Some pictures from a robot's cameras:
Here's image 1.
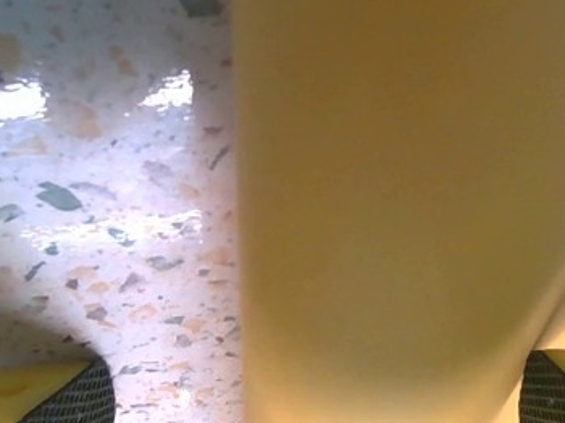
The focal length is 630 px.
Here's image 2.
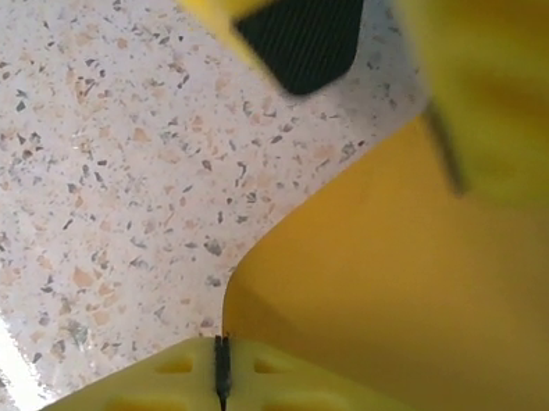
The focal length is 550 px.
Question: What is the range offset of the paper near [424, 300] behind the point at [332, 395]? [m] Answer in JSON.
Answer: {"estimate_m": 0.056}

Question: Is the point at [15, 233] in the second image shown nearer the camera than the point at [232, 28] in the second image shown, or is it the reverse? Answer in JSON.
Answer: {"estimate": "point at [232, 28] in the second image shown"}

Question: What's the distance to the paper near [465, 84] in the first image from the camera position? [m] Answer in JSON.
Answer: {"estimate_m": 0.065}

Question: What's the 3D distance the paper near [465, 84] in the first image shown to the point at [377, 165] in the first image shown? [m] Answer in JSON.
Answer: {"estimate_m": 0.013}

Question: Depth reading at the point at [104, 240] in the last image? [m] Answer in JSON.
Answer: {"estimate_m": 0.132}

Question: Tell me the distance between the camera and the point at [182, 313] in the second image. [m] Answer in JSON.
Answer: {"estimate_m": 0.131}

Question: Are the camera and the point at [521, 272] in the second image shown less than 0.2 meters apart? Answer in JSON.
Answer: {"estimate": true}

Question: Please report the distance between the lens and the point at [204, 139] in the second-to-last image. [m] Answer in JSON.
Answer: {"estimate_m": 0.067}

